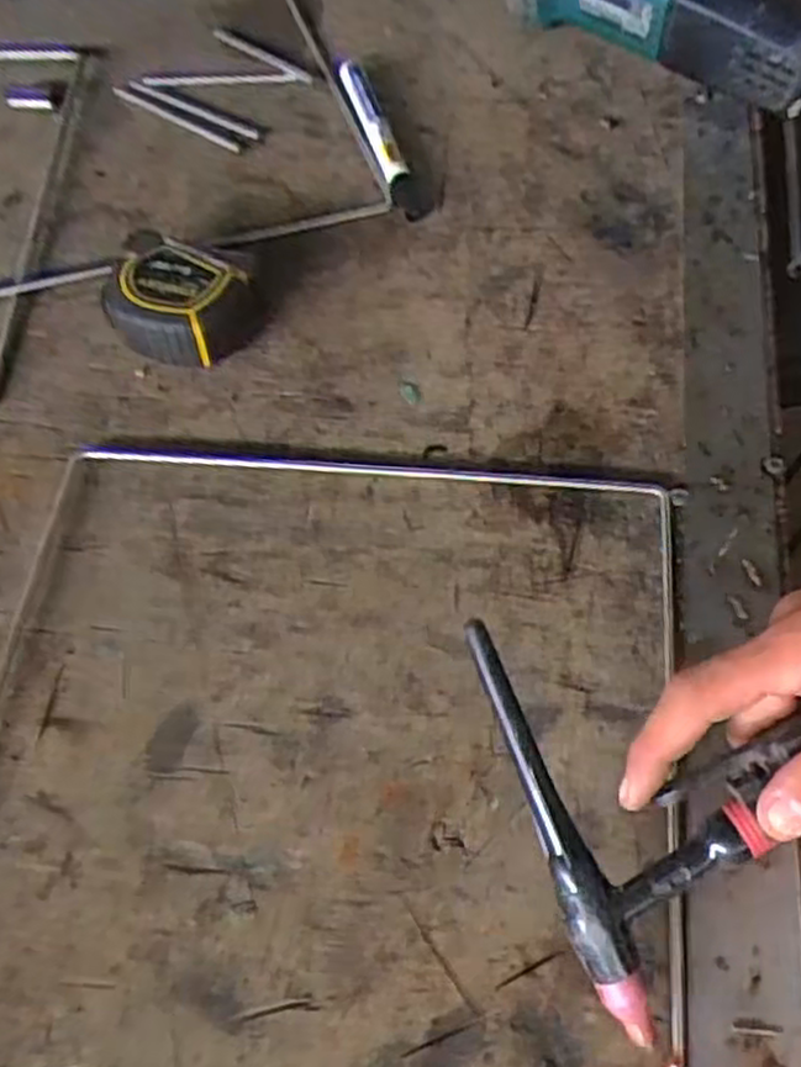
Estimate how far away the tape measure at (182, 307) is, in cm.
48.0
